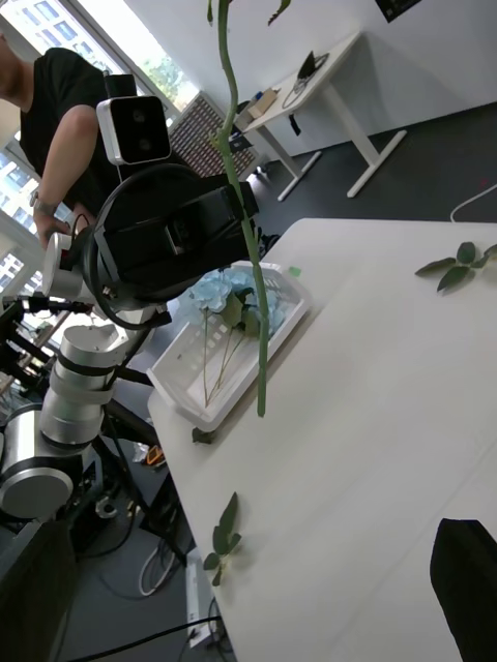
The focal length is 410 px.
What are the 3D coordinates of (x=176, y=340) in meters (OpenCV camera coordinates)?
(-0.167, 0.021, 1.018)

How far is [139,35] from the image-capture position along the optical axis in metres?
3.788

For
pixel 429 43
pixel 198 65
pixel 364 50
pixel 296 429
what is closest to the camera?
pixel 296 429

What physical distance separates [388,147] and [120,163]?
2860 mm

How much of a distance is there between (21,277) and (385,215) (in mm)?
3723

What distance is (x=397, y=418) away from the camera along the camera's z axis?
56.0cm

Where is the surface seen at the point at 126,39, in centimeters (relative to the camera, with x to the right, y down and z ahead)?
(-109.7, -276.1, 378.9)

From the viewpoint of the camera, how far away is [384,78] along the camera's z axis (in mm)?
2491

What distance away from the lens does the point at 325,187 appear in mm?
3129

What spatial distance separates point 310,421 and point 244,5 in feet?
10.081

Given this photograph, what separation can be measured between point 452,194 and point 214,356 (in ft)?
5.333

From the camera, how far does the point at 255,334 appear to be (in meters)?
0.906

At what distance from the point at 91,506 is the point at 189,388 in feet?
6.014

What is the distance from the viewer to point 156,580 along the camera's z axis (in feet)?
6.056

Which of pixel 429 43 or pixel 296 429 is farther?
pixel 429 43

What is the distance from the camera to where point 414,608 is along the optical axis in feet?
1.337

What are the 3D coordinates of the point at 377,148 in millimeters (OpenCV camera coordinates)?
(948, -1305, 2861)

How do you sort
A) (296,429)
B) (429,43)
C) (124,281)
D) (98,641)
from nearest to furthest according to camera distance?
(124,281) < (296,429) < (98,641) < (429,43)

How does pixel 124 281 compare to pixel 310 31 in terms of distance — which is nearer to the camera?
pixel 124 281

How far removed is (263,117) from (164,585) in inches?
112.19

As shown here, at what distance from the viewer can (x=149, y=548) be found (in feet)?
6.630

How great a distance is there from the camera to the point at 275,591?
0.529m

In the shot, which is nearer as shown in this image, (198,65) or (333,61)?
(333,61)
